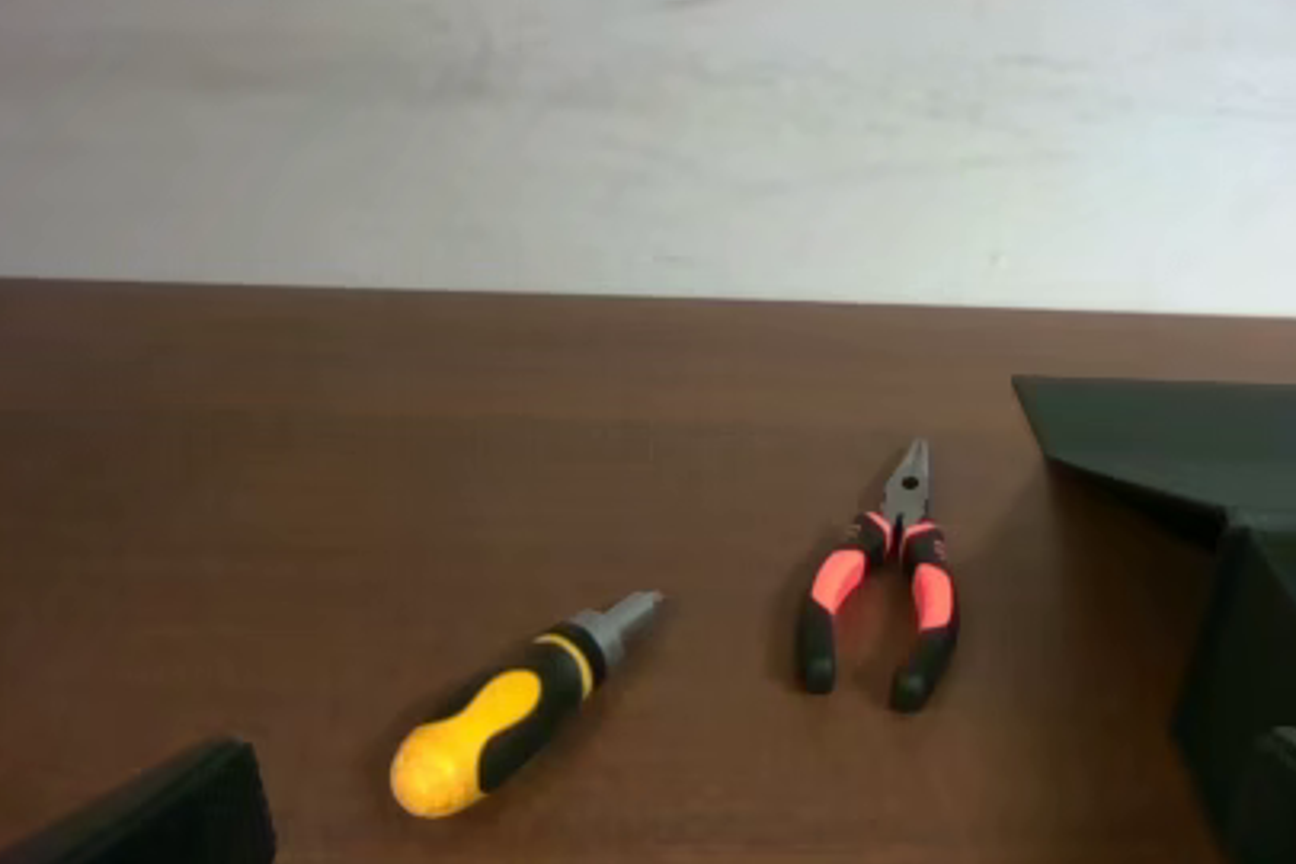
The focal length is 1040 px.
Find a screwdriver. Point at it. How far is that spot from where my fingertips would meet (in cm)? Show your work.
Where the fingertips would meet: at (745, 792), depth: about 9.5 cm
Screwdriver: at (475, 744), depth: about 28.1 cm
Forward = object depth - fingertip depth = 28.1 - 9.5 = 18.6 cm
Right of the fingertips: about -7.5 cm
Down from the fingertips: about 5.3 cm
Straight-line distance = sqrt(forward^2 + right^2 + down^2) = sqrt(18.6^2 + (-7.5)^2 + 5.3^2) = 20.7 cm
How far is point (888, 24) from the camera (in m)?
0.549
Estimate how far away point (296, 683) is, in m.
0.336
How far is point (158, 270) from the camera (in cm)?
61.9
